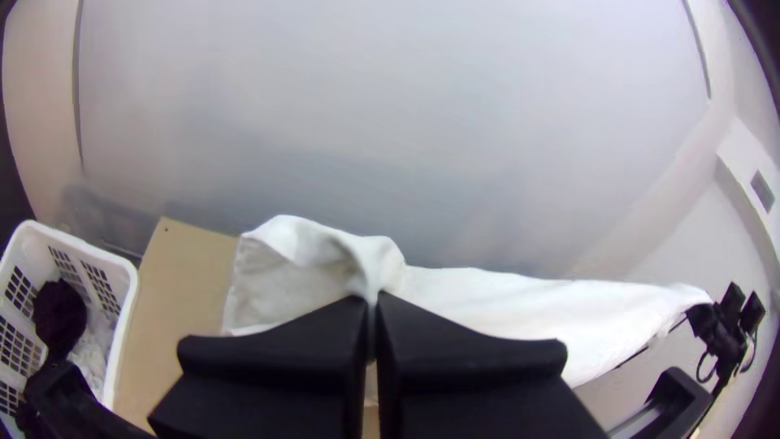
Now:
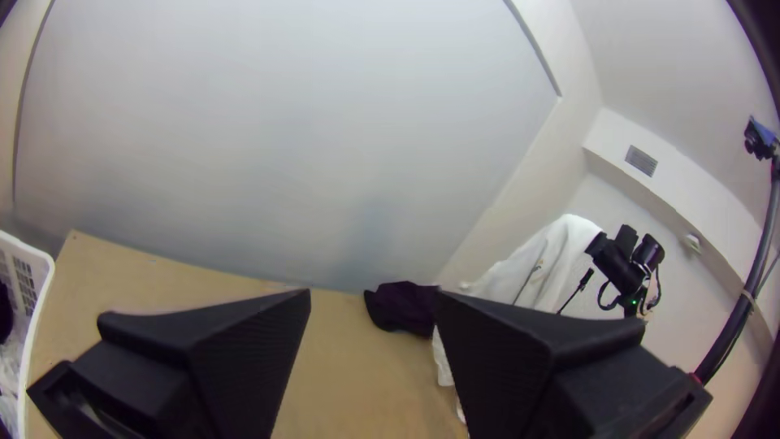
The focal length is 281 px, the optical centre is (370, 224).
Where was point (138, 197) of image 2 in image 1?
[253, 170]
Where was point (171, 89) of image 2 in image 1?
[298, 31]
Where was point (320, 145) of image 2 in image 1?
[502, 122]
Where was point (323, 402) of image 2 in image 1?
hidden
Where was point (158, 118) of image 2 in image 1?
[281, 70]
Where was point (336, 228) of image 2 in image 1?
[497, 217]
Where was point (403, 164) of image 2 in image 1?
[579, 154]
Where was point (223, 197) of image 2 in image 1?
[373, 175]
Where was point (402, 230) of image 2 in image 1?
[558, 223]
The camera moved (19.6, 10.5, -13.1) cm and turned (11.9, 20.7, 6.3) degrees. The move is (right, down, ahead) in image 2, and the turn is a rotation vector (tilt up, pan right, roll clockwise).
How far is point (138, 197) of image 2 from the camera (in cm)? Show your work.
Match in image 1: (253, 170)
Lens distortion: too large to triangulate
Depth ≈ 57.9 cm
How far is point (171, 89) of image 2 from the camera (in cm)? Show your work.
Match in image 1: (298, 31)
Lens distortion: too large to triangulate
Depth ≈ 49.1 cm
